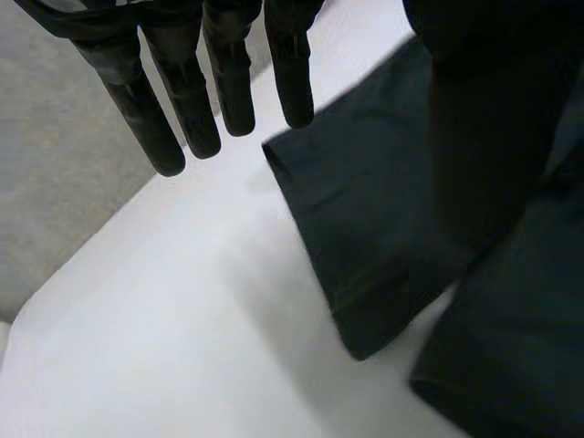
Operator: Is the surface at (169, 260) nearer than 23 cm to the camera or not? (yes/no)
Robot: no
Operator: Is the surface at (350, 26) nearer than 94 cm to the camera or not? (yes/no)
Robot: yes
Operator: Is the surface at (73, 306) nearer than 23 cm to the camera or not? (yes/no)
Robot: no
